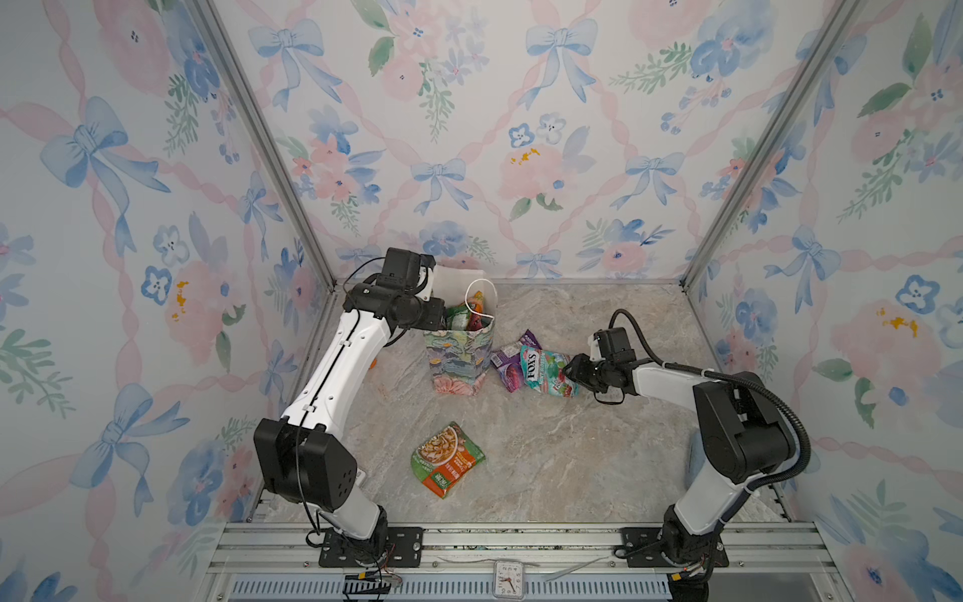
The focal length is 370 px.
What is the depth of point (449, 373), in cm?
92.3
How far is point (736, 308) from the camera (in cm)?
104.1
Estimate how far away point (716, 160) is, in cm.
95.5
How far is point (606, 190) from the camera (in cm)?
102.2
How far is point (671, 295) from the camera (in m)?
1.20
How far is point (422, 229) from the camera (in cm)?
111.4
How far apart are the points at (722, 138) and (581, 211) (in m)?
0.37
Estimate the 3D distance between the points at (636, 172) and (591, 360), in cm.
51.2
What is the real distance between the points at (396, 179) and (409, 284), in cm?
48.7
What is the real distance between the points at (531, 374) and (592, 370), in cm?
16.1
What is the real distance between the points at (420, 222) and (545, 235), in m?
0.38
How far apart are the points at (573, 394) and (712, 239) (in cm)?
63.5
